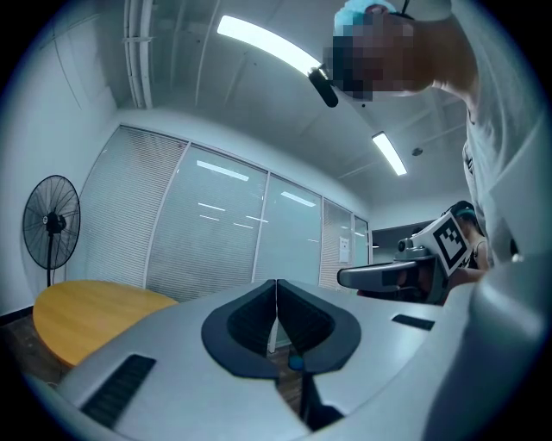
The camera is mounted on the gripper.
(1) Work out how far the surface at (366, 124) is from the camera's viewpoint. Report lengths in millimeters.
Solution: 1767 mm
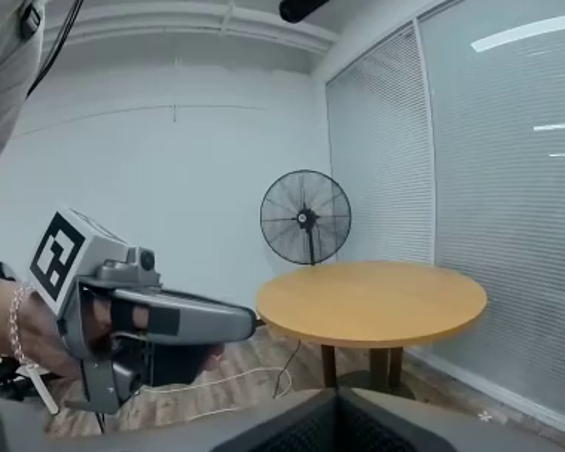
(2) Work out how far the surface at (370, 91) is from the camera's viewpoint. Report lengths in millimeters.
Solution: 1537 mm
